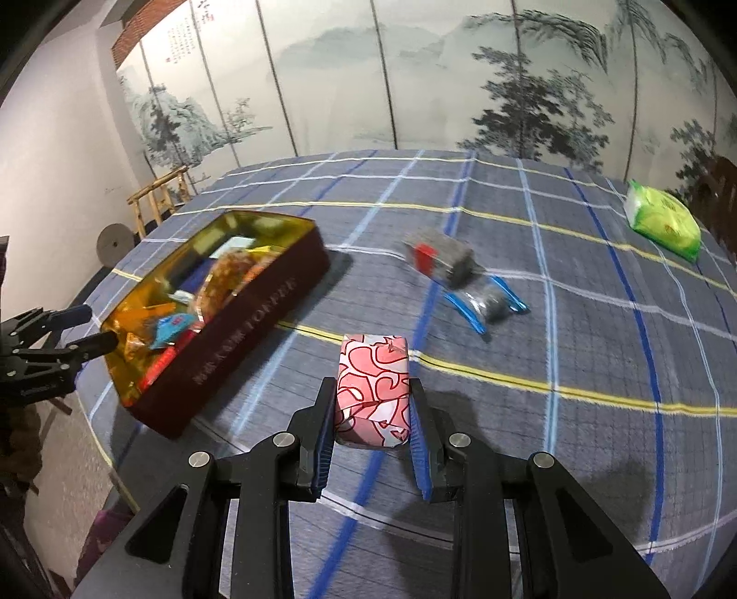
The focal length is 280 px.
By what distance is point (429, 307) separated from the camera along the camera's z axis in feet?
0.746

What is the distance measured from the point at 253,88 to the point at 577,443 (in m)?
1.592

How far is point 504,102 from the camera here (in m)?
0.704

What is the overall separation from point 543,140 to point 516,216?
80.1 centimetres

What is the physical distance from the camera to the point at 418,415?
9.3 centimetres

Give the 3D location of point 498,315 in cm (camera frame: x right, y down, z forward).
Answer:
(10.2, 0.3, 20.9)

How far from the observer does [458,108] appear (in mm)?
793

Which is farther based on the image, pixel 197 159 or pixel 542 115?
pixel 197 159

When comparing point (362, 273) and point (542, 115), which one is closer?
point (362, 273)

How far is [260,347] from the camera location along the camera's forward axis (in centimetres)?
22.6

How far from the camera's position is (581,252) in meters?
0.246

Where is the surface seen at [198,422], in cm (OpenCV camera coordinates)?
(-13.5, 8.7, 18.2)

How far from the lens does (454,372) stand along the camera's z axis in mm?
184

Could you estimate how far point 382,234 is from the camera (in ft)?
1.022

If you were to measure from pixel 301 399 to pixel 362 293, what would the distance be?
0.109 meters

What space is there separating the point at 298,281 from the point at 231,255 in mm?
86

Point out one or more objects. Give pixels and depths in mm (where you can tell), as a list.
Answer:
- pink-and-white patterned snack block [372,382]: 111 mm
- green pack [663,222]
- plaid tablecloth [599,322]: 184 mm
- red-labelled clear packet [436,258]

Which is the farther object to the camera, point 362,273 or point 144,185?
point 144,185
